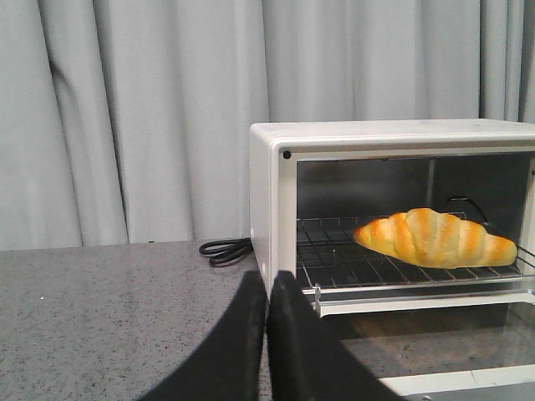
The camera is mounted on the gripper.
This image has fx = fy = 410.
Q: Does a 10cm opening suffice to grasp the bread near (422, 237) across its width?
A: yes
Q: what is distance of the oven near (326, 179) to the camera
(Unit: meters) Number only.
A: 0.648
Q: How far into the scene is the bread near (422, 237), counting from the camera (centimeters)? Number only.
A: 39.8
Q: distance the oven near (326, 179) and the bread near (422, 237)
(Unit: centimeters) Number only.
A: 26.3
